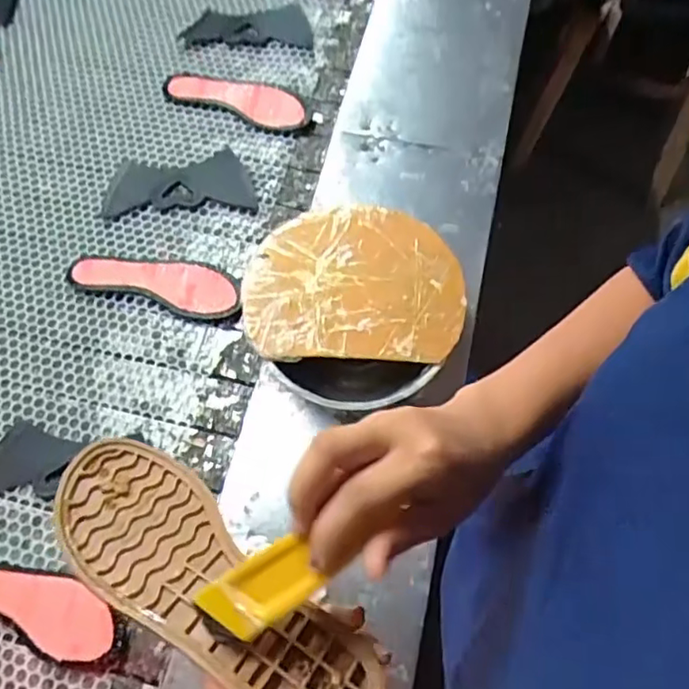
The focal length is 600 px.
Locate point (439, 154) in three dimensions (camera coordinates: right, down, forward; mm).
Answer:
(134, -268, 842)

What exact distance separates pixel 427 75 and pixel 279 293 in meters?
0.484

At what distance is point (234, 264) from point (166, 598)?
0.537 m

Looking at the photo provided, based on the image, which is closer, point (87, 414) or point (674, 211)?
point (87, 414)

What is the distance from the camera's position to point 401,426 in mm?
294

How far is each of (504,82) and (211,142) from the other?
45.2 cm

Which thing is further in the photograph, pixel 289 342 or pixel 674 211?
pixel 674 211

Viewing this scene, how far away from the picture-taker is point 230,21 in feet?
3.297

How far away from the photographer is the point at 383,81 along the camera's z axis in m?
0.899

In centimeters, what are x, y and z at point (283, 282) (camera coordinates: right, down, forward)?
(-6.9, -7.0, 66.8)

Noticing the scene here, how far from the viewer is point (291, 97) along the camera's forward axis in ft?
2.899

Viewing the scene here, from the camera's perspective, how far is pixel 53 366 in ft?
2.462

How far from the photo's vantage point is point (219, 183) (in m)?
0.843

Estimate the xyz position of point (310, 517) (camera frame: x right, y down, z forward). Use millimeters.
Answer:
(-17, 84, 289)

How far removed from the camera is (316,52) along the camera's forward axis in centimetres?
94.9

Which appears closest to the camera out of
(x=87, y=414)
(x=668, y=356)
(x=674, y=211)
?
(x=668, y=356)

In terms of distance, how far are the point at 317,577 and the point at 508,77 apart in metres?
0.830

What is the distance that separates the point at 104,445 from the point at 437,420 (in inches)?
9.52

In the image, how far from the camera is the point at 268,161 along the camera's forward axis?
86.9 centimetres

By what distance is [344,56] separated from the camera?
0.951 meters

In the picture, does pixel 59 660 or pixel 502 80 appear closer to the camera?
pixel 59 660

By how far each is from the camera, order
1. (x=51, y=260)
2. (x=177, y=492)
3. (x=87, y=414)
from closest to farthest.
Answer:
1. (x=177, y=492)
2. (x=87, y=414)
3. (x=51, y=260)

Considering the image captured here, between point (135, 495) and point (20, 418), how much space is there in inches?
16.50
